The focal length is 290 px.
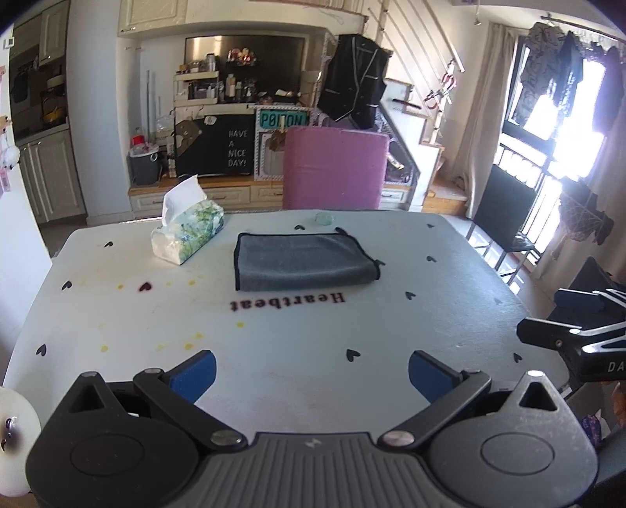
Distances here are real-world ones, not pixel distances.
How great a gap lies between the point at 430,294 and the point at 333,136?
61.83 inches

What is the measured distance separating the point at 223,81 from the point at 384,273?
1957 millimetres

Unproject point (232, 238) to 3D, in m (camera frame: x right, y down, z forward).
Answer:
(-0.191, -0.112, 0.687)

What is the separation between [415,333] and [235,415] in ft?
1.169

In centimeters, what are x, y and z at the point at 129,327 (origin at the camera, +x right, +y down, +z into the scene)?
(-33.1, 7.7, 45.2)

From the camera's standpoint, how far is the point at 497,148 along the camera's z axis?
2287mm

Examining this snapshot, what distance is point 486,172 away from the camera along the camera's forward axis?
8.177 ft

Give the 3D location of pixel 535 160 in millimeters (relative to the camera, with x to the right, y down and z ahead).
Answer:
(2146, -1192, 1996)

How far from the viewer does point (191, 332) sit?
1.541ft

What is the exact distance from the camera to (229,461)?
0.053 meters

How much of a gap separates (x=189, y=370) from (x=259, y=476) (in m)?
0.076

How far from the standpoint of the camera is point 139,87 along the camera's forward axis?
1668mm

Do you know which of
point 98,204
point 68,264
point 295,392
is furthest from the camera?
point 98,204

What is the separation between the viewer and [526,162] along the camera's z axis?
2101 mm

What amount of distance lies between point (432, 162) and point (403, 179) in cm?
31.8

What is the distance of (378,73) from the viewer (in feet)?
5.401

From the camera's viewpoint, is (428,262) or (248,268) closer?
(248,268)

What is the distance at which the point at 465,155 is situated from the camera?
8.769ft

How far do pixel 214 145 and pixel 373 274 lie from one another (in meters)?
1.869

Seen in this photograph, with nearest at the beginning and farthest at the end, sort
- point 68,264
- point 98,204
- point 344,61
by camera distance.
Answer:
point 68,264, point 344,61, point 98,204

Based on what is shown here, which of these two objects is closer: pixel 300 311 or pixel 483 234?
pixel 300 311

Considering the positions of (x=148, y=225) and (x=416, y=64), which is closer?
(x=148, y=225)

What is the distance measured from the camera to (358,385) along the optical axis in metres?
0.437
